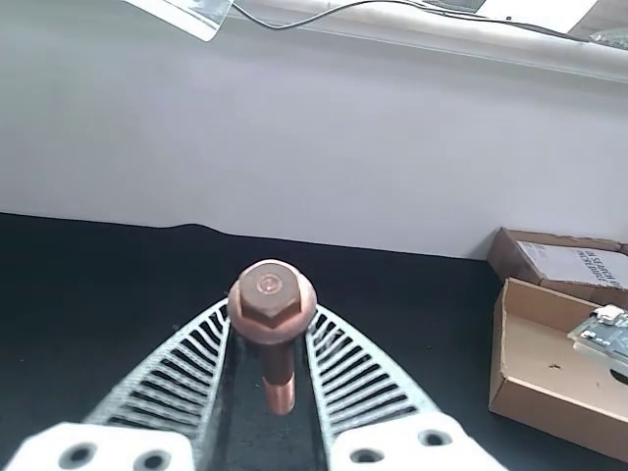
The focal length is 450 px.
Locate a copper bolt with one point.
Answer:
(272, 305)

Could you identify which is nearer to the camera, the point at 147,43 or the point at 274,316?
the point at 274,316

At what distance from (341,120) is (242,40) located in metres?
0.15

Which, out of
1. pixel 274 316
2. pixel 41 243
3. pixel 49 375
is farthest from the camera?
pixel 41 243

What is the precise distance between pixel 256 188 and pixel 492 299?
355 millimetres

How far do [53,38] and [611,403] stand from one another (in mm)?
725

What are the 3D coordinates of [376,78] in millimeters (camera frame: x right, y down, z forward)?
(88, -182, 551)

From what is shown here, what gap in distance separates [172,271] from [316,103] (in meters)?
0.28

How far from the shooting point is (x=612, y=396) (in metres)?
0.47

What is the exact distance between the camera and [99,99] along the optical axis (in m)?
0.55

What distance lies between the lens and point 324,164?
60.0cm

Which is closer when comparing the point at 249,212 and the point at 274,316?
the point at 274,316

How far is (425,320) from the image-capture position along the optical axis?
1.766 feet

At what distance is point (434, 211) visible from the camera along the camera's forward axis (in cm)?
64.1

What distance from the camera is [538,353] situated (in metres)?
0.51

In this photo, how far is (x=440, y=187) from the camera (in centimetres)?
62.5

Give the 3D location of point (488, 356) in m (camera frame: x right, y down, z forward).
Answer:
(0.205, 0.147, 0.502)

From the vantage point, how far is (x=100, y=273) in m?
0.52
